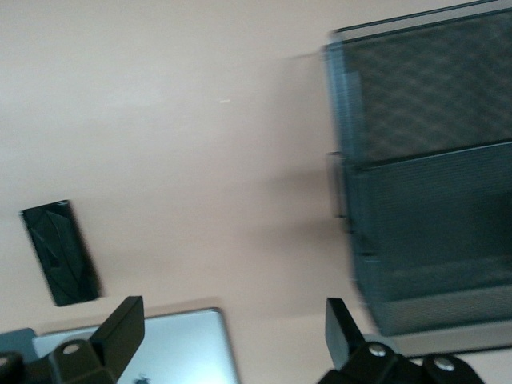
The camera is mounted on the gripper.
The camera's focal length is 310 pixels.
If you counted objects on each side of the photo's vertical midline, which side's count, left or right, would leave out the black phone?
right

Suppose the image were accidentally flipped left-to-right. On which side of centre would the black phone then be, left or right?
right

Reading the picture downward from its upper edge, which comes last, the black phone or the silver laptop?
the silver laptop

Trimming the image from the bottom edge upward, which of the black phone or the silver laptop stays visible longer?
the black phone

